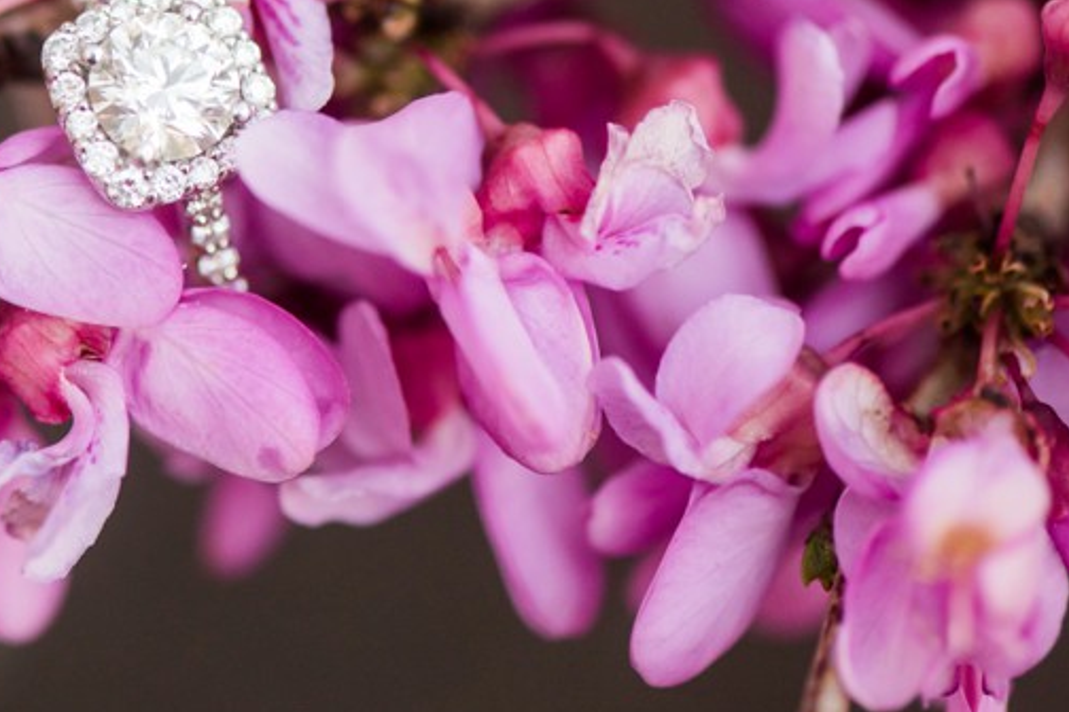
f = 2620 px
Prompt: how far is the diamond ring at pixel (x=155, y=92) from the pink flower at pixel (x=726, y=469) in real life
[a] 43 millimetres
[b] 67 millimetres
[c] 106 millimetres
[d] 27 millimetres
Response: d

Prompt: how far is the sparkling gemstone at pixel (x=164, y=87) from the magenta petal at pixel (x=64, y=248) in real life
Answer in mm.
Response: 7 millimetres

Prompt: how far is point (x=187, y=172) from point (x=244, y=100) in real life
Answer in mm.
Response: 4 millimetres

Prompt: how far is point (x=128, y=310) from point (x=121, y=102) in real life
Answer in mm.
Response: 8 millimetres

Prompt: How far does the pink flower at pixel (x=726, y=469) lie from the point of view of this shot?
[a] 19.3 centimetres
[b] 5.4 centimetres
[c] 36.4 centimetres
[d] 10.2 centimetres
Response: d

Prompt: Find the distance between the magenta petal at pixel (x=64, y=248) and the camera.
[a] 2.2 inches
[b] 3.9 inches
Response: b

